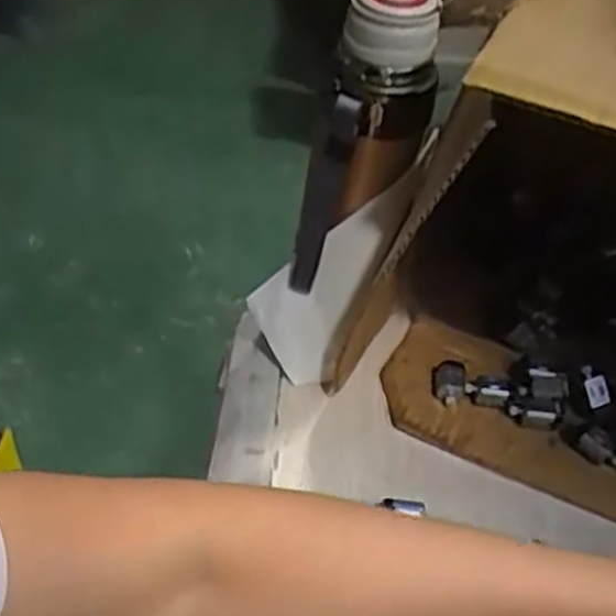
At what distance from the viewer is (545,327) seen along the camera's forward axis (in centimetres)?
61.5

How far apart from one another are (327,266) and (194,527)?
0.304m

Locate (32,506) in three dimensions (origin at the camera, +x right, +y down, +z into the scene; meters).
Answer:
(-0.088, 0.063, 0.252)

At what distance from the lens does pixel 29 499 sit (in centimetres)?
25.4

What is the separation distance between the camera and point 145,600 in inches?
10.50

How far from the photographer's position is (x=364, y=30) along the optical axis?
506 millimetres

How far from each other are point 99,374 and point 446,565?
1.406 m

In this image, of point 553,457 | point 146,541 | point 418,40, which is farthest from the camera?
point 553,457

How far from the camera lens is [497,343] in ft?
2.042

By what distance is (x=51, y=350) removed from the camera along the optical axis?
1674 mm

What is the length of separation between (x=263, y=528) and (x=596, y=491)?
32.1cm

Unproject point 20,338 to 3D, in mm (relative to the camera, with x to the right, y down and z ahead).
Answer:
(-600, 65, 1696)

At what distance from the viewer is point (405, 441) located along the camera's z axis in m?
0.541

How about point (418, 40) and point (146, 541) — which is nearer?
point (146, 541)

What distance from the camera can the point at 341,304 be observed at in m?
0.566

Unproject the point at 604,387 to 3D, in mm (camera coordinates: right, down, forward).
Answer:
(196, 56, 571)

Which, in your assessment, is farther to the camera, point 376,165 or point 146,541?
point 376,165

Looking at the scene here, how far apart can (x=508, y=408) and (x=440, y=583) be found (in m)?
0.284

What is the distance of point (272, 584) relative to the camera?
0.293m

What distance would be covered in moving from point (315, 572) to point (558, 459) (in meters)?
0.305

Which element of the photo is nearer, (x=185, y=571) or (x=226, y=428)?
(x=185, y=571)

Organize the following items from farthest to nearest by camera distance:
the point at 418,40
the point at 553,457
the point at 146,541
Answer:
the point at 553,457, the point at 418,40, the point at 146,541
